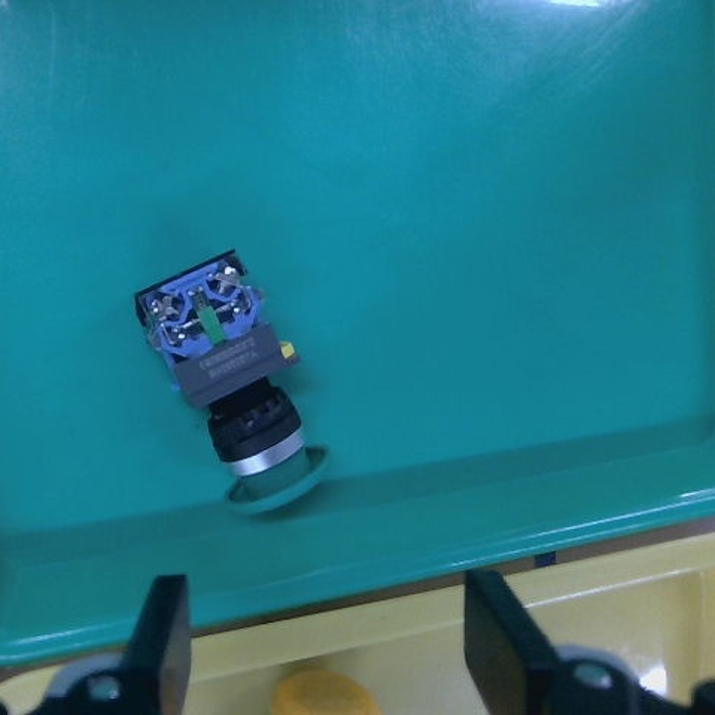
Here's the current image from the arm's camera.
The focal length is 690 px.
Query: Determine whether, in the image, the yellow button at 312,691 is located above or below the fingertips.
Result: below
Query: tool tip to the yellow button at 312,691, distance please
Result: 10.2 cm
